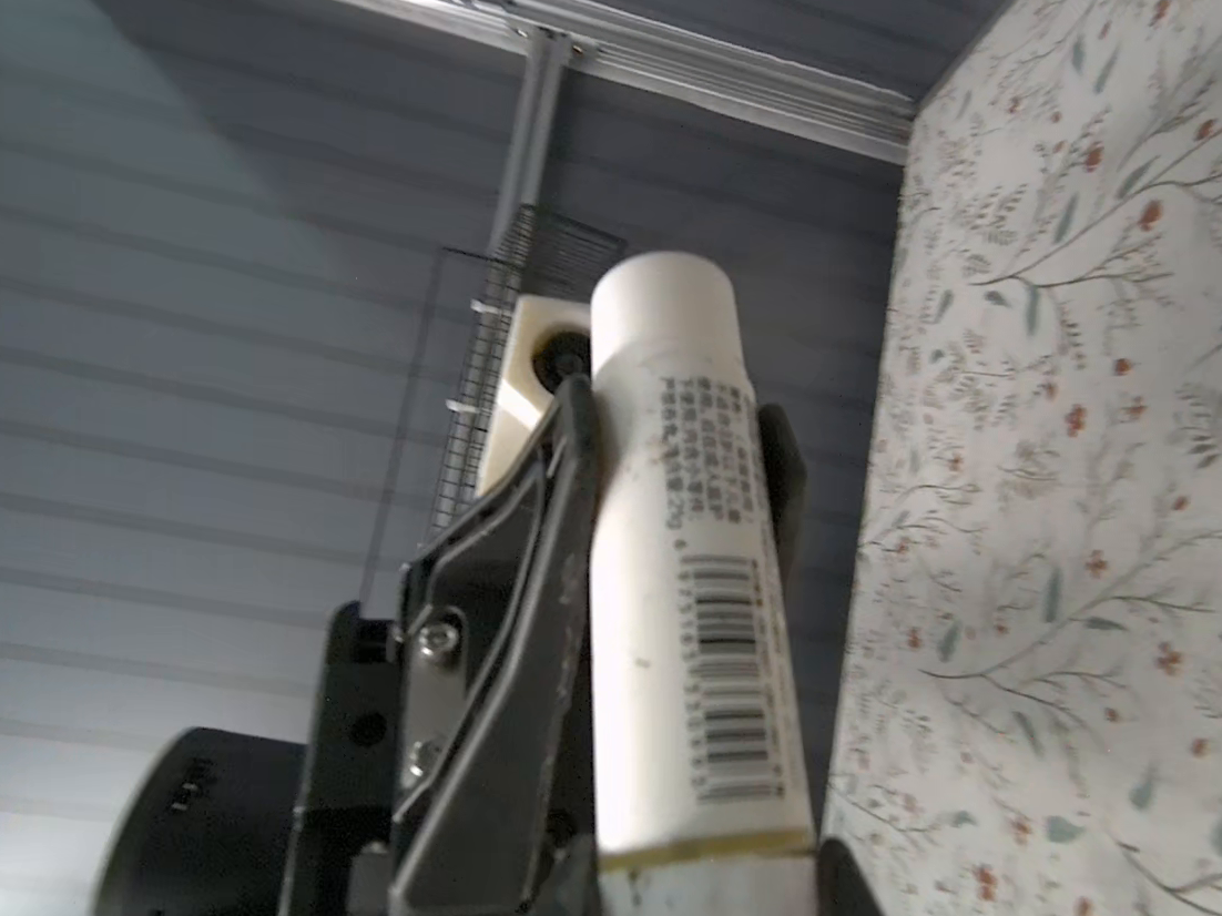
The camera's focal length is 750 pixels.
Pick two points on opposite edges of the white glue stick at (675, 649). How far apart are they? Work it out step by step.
Actual size ≈ 2.3 cm
Edges: (592, 652), (789, 647)
Size in pixels = √((789 - 592)² + (652 - 647)²) = 197 px
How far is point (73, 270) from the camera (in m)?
0.65
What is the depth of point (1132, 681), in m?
0.34
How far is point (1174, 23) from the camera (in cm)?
39.2
